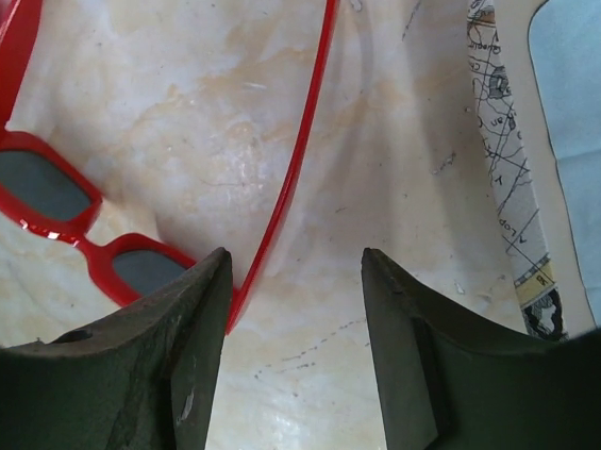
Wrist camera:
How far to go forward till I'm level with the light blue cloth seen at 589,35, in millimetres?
41 millimetres.

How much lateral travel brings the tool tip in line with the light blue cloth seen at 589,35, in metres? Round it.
0.09 metres right.

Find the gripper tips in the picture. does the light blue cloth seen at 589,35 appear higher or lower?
Higher.

